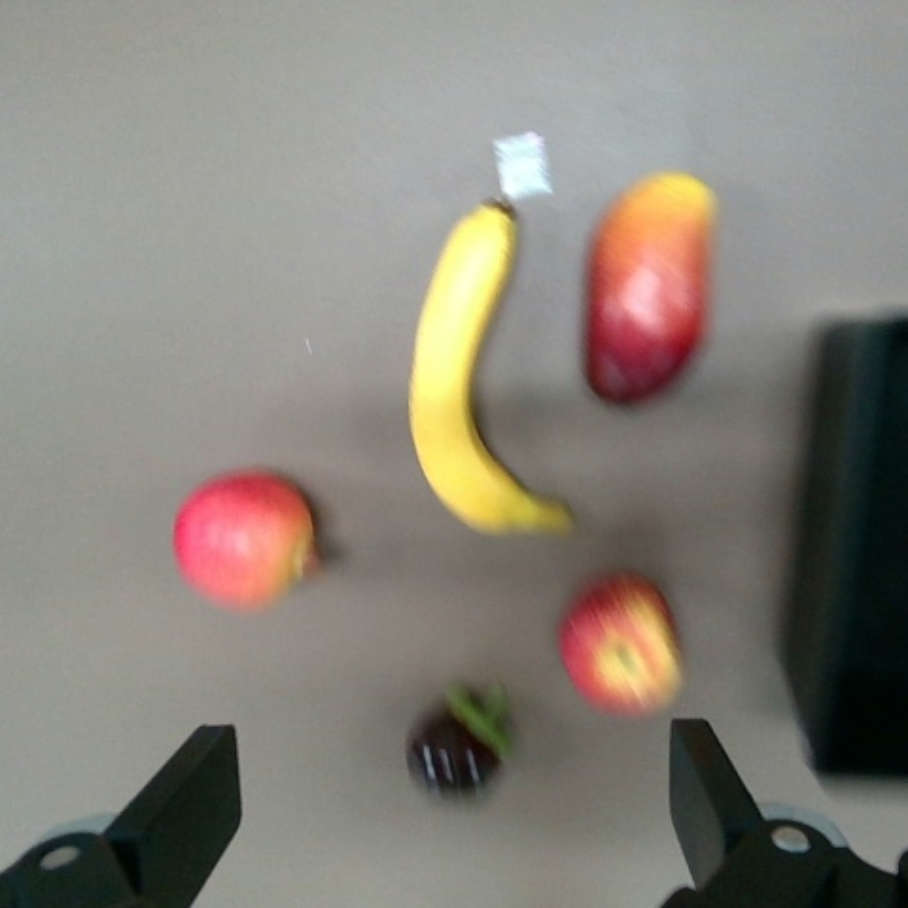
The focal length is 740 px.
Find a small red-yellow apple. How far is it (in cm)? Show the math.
Location: (619, 647)
Edges: (560, 655), (676, 636)
Apparent span = sqrt((676 - 560)^2 + (655 - 636)^2) = 118 px
True span ≈ 6.6 cm
Depth = focal length * true span / apparent span = 740 * 6.6 / 118 = 41.4 cm
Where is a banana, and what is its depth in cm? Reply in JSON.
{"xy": [471, 483], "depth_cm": 42.0}
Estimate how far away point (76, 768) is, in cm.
54.0
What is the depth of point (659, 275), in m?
0.359
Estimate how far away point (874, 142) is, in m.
0.381
